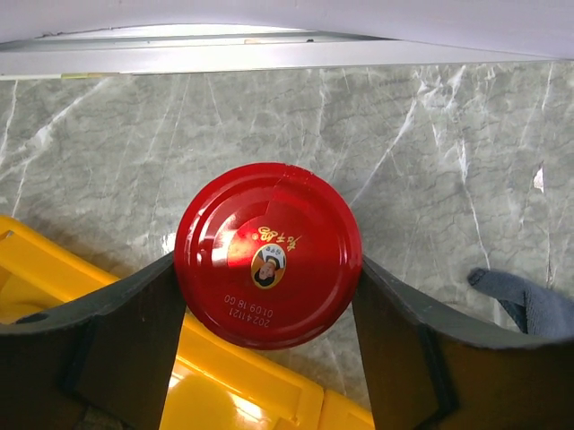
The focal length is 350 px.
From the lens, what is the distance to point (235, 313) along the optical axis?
11.8 cm

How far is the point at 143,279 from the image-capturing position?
10.5 cm

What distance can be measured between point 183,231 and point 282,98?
16.9cm

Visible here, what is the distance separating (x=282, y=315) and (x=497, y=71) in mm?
258

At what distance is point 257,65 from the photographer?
0.26 metres

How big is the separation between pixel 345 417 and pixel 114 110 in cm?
26.3

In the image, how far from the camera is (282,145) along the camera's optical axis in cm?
25.7

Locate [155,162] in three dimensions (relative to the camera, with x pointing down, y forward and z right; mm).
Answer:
(-40, 255, -95)

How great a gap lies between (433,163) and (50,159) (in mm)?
281

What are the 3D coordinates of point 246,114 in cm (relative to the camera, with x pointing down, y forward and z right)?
(-7.6, 25.7, -2.9)

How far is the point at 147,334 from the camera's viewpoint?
102 millimetres

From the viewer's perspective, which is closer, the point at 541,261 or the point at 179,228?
the point at 179,228

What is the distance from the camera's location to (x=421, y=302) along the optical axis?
9.1cm

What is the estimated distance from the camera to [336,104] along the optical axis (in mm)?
258

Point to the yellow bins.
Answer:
[242,399]

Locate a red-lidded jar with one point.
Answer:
(267, 253)

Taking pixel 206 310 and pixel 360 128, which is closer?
pixel 206 310

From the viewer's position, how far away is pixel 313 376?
0.25m

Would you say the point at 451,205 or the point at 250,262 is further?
the point at 451,205
